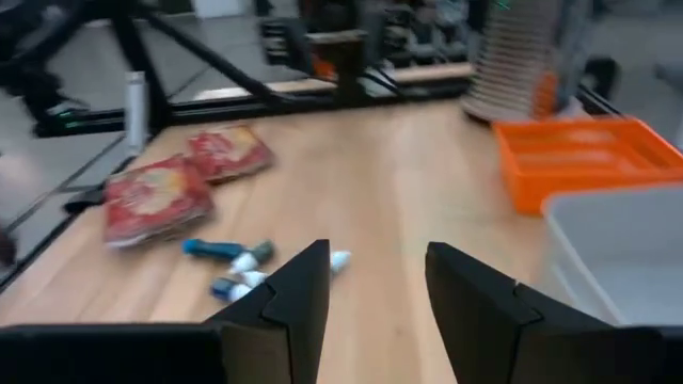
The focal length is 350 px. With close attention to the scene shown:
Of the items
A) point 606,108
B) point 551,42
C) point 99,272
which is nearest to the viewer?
point 99,272

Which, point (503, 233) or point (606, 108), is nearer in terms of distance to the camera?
point (503, 233)

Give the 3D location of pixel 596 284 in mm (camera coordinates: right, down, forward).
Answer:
(157, 56, 212)

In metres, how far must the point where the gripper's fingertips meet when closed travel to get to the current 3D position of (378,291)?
0.217

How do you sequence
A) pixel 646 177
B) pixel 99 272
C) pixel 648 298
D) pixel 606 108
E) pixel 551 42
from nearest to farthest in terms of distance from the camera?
pixel 648 298 < pixel 646 177 < pixel 99 272 < pixel 551 42 < pixel 606 108

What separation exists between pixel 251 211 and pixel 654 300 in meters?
0.395

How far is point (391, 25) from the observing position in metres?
0.414

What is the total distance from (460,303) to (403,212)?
316 millimetres

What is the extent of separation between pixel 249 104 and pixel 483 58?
1.411 feet

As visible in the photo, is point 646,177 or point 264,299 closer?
point 264,299

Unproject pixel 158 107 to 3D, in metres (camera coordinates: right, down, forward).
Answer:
(-0.352, -0.166, 0.656)

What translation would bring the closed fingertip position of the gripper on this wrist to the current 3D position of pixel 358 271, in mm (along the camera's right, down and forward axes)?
(4, 56, 226)

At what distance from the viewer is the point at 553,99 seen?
0.464m

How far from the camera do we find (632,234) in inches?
10.34

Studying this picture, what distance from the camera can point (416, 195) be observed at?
416 millimetres

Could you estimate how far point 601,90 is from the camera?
592mm

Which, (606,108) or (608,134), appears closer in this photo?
(608,134)

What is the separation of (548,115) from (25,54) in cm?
86.9

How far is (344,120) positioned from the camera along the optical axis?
61.4 cm

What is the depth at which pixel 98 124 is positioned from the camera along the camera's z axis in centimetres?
69.7

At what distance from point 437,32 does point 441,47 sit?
94 mm

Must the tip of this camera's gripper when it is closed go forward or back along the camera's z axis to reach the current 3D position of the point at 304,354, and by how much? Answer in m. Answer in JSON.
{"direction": "back", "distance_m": 0.038}

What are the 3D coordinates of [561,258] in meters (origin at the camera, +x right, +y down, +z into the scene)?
(0.155, 0.046, 0.243)

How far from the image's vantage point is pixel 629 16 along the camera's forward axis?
353.9 centimetres

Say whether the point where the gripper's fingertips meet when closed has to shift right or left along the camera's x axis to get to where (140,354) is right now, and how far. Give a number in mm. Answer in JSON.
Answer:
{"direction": "left", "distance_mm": 32}

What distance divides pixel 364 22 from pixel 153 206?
331 mm

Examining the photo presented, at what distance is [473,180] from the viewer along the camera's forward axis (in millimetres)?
425
